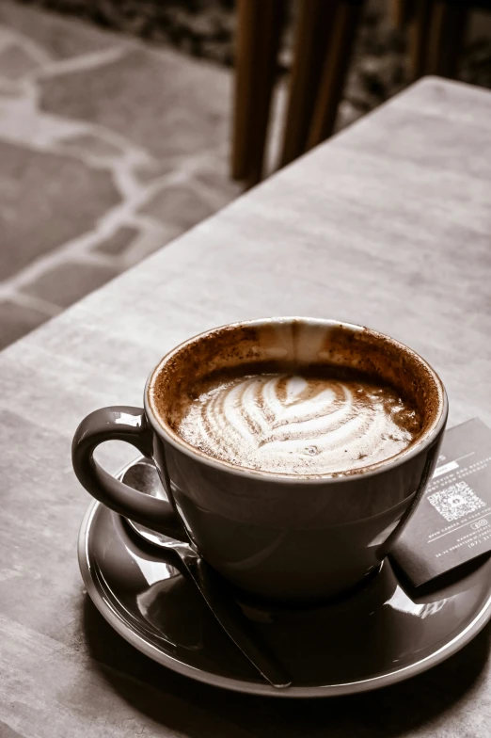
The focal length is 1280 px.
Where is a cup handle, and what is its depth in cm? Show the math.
Pixel: (111, 486)
Edge pixels: (90, 413), (177, 539)
Apparent size = sqrt((177 - 90)^2 + (539 - 413)^2) = 153 px
True size: about 5.1 cm
Depth = focal length * true size / apparent size = 1280 * 5.1 / 153 = 42.7 cm
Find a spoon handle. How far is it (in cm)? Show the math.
Pixel: (236, 624)
Edge pixels: (187, 562), (284, 688)
Apparent size = sqrt((284 - 187)^2 + (688 - 562)^2) = 159 px
True size: about 5.2 cm
Depth = focal length * true size / apparent size = 1280 * 5.2 / 159 = 41.9 cm
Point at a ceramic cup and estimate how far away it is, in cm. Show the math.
Pixel: (270, 505)
Edge pixels: (72, 459), (431, 468)
Apparent size = sqrt((431 - 72)^2 + (468 - 459)^2) = 359 px
True size: about 11.6 cm
Depth = focal length * true size / apparent size = 1280 * 11.6 / 359 = 41.4 cm
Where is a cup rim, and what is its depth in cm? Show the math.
Pixel: (279, 476)
Edge pixels: (144, 406), (446, 420)
Apparent size = sqrt((446 - 144)^2 + (420 - 406)^2) = 302 px
True size: about 9.4 cm
Depth = focal length * true size / apparent size = 1280 * 9.4 / 302 = 39.8 cm
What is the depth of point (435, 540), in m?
0.46
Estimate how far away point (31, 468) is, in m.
0.50
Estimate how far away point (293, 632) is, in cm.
42.0
